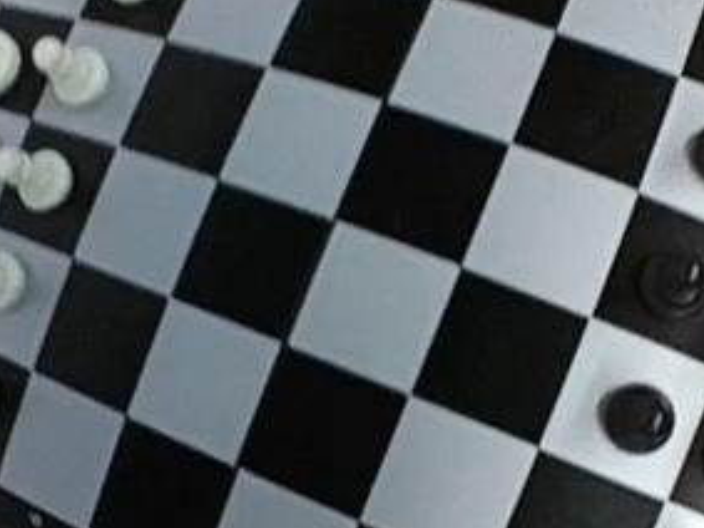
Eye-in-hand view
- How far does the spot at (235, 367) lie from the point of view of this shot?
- Somewhere near 20 cm.
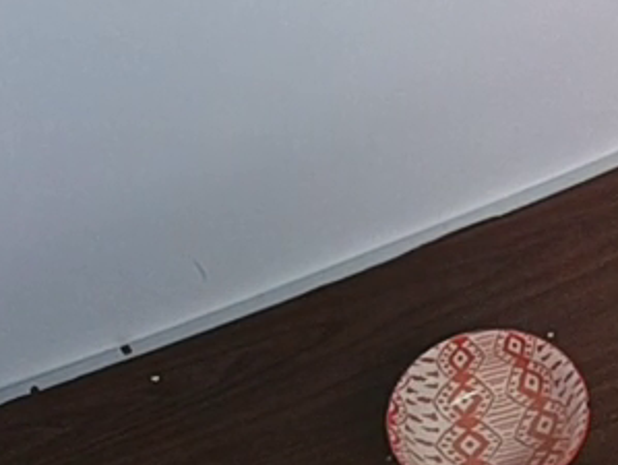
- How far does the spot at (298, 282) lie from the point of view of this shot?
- Somewhere near 59 cm.
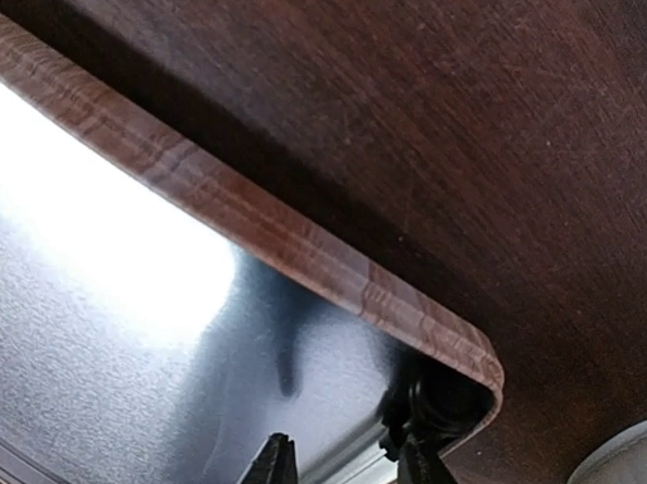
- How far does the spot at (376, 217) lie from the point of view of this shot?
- Somewhere near 8 cm.
